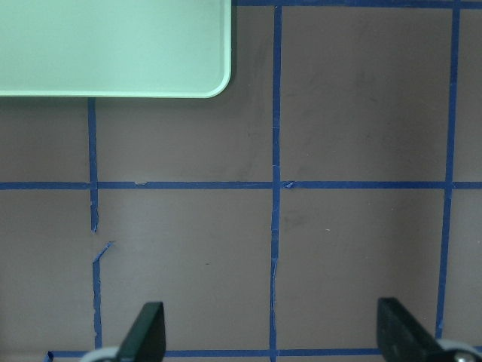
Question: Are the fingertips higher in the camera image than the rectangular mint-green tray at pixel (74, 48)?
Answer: no

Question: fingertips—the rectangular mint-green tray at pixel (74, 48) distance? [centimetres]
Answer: ~42.2 centimetres

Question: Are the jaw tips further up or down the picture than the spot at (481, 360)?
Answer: up

